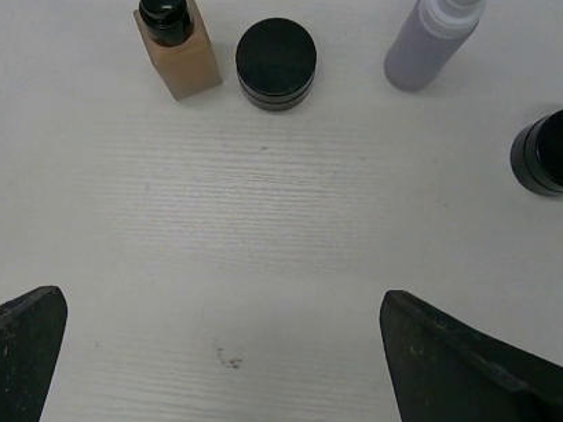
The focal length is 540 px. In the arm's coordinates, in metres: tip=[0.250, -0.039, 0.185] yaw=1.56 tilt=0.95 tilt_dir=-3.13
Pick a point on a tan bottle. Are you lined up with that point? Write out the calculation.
Tan bottle: at (167, 15)
Spot straight below the gripper: (242, 287)
Gap right in the image ≈ -0.030 m
Gap up in the image ≈ 0.122 m
Image right, in the arm's axes = (cos(yaw), sin(yaw)) = (cos(1.56), sin(1.56)) = (0.011, 1.000)
Image up, in the arm's axes = (-sin(yaw), cos(yaw)) = (-1.000, 0.011)
Move = gap right × image right + gap up × image up = -0.030 × (0.011, 1.000) + 0.122 × (-1.000, 0.011) = (-0.122, -0.029) m
Target = tip + move = (0.250, -0.039) + (-0.122, -0.029) = (0.128, -0.068) m
Distance to move = √((-0.122)² + (-0.029)²) = 0.125 m
Lined up (within 0.02 m)? 0.125 ≥ 0.02, so no
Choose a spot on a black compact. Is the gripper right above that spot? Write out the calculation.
Black compact: at (277, 57)
Spot straight below the gripper: (242, 287)
Gap right in the image ≈ 0.021 m
Gap up in the image ≈ 0.126 m
Image right, in the arm's axes = (cos(yaw), sin(yaw)) = (cos(1.56), sin(1.56)) = (0.011, 1.000)
Image up, in the arm's axes = (-sin(yaw), cos(yaw)) = (-1.000, 0.011)
Move = gap right × image right + gap up × image up = 0.021 × (0.011, 1.000) + 0.126 × (-1.000, 0.011) = (-0.126, 0.022) m
Target = tip + move = (0.250, -0.039) + (-0.126, 0.022) = (0.124, -0.017) m
Distance to move = √((-0.126)² + 0.022²) = 0.128 m
Lined up (within 0.02 m)? 0.128 ≥ 0.02, so no
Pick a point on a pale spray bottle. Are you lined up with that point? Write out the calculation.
Pale spray bottle: at (445, 17)
Spot straight below the gripper: (242, 287)
Gap right in the image ≈ 0.093 m
Gap up in the image ≈ 0.121 m
Image right, in the arm's axes = (cos(yaw), sin(yaw)) = (cos(1.56), sin(1.56)) = (0.011, 1.000)
Image up, in the arm's axes = (-sin(yaw), cos(yaw)) = (-1.000, 0.011)
Move = gap right × image right + gap up × image up = 0.093 × (0.011, 1.000) + 0.121 × (-1.000, 0.011) = (-0.120, 0.094) m
Target = tip + move = (0.250, -0.039) + (-0.120, 0.094) = (0.130, 0.055) m
Distance to move = √((-0.120)² + 0.094²) = 0.152 m
Lined up (within 0.02 m)? 0.152 ≥ 0.02, so no
